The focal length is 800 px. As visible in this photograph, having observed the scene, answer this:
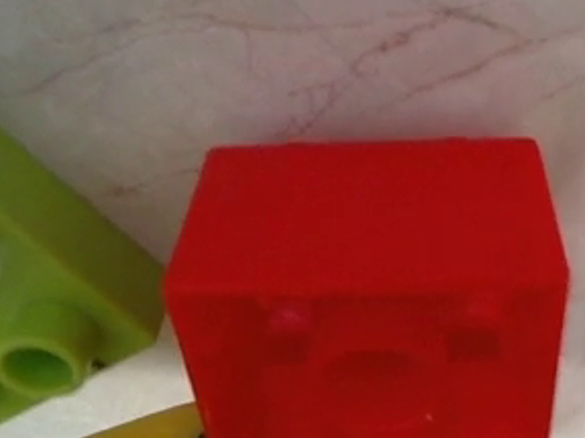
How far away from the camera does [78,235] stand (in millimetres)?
86

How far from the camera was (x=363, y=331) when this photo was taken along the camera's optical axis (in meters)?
0.07

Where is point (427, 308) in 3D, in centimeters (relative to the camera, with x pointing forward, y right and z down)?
(6.3, 1.1, 0.7)

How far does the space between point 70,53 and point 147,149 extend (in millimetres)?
12

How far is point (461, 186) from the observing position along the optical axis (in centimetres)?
6.8

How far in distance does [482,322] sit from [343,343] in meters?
0.01

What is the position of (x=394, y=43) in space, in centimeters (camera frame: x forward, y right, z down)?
(7.3, 0.9, -1.6)

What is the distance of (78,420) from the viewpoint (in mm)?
116

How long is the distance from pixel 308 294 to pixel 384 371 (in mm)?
11

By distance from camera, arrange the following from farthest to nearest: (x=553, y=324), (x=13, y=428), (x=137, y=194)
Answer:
(x=13, y=428) > (x=137, y=194) > (x=553, y=324)

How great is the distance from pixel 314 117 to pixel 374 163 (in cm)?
1.0

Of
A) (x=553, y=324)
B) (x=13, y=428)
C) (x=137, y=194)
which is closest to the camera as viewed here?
(x=553, y=324)

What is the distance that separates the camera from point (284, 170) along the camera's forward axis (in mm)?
73

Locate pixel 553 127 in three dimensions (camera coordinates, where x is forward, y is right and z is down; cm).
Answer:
(7.7, 2.6, -0.9)

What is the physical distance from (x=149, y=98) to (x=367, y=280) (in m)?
0.03

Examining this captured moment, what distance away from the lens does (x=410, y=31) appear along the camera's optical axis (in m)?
0.07

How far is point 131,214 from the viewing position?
0.09 m

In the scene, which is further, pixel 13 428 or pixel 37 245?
pixel 13 428

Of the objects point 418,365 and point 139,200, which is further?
point 139,200

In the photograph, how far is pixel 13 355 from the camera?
89mm

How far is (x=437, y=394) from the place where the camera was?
70 millimetres
